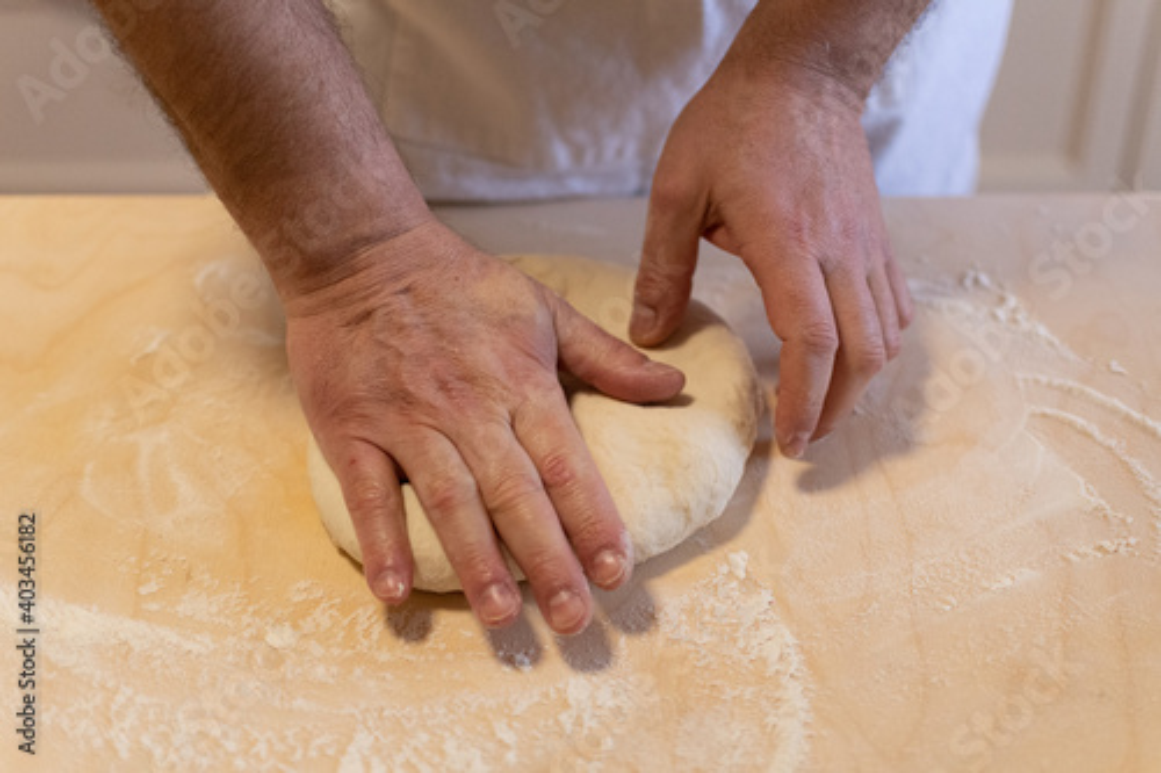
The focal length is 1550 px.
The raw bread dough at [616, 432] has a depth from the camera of 60.0 centimeters.
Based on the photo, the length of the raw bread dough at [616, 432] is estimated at 17.5 centimeters.
